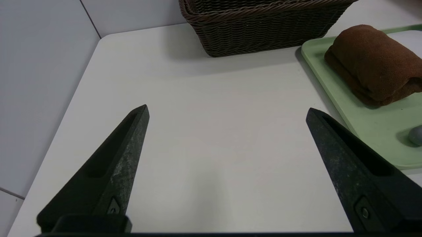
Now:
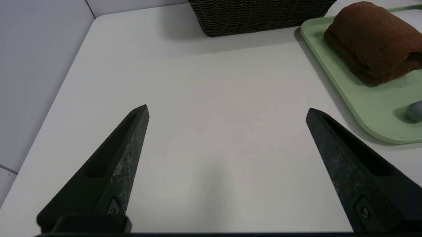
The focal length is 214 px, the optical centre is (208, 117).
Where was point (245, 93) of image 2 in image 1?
[247, 115]
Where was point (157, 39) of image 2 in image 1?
[161, 58]
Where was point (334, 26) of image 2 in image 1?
[334, 47]
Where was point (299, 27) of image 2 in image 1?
[300, 46]
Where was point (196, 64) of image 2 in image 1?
[199, 84]
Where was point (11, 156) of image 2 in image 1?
[18, 180]
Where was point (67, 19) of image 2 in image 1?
[74, 41]
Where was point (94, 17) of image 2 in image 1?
[99, 37]
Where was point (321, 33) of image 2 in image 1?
[322, 53]
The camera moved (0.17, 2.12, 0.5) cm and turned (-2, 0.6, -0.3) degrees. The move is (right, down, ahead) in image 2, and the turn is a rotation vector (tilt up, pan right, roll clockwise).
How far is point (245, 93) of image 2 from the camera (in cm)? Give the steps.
Match in image 1: (247, 115)
Lens distortion: small
Corrected for the turn = (247, 115) rotated by (2, -0.6, 0.3) degrees = (245, 108)
Parallax in y = 108 - 93 = 15 px
Pixels from centre = 108 - 117 = -9 px
Depth = (focal length × move down - pixels from centre × move ahead) / parallax = (214 × 2.12 - (-9) × 0.5) / 15 = (453.68 - (-4.5)) / 15 = 458.18 / 15 = 30.5 cm
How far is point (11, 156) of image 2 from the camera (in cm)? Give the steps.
Match in image 1: (18, 180)
Lens distortion: small
Corrected for the turn = (18, 180) rotated by (2, -0.6, 0.3) degrees = (15, 172)
Parallax in y = 172 - 156 = 16 px
Pixels from centre = 172 - 117 = 55 px
Depth = (focal length × move down - pixels from centre × move ahead) / parallax = (214 × 2.12 - 55 × 0.5) / 16 = (453.68 - 27.5) / 16 = 426.18 / 16 = 26.6 cm
